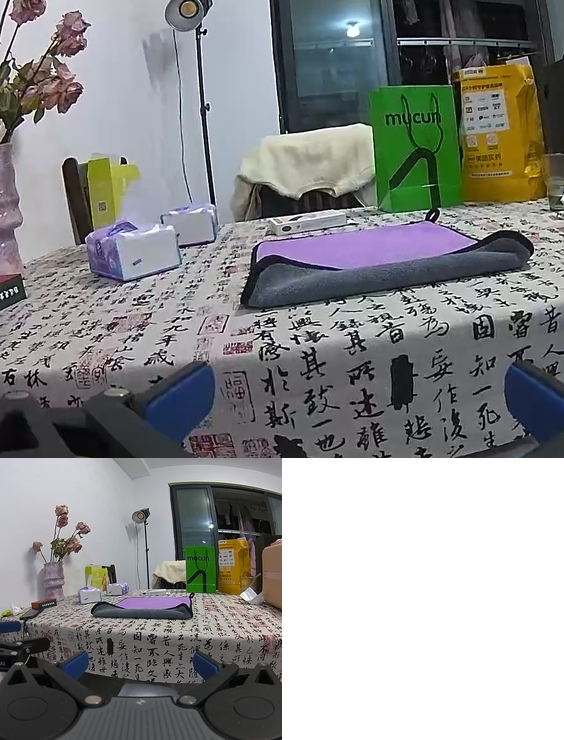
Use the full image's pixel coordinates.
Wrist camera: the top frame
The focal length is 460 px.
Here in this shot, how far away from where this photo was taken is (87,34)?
133.3cm

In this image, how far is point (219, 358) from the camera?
0.315 metres

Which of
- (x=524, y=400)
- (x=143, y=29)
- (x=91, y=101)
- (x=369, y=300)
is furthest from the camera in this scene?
(x=143, y=29)

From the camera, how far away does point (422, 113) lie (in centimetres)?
91.2

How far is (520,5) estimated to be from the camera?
3285mm

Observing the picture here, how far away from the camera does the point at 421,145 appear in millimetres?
922

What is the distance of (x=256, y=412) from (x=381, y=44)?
2420 mm

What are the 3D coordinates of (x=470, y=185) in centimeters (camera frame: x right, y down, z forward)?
(42.5, -10.4, 97.5)

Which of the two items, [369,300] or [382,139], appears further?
[382,139]

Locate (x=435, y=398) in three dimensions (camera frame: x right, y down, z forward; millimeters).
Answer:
(113, 128, 312)

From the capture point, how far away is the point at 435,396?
1.025ft

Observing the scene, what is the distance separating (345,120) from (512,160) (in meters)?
1.640

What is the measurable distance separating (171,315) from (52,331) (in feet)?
0.434

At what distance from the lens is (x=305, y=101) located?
244.2 cm

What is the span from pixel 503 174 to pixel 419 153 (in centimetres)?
19.3

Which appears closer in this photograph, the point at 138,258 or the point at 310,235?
the point at 138,258

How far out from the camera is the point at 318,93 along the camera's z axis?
2.440 metres
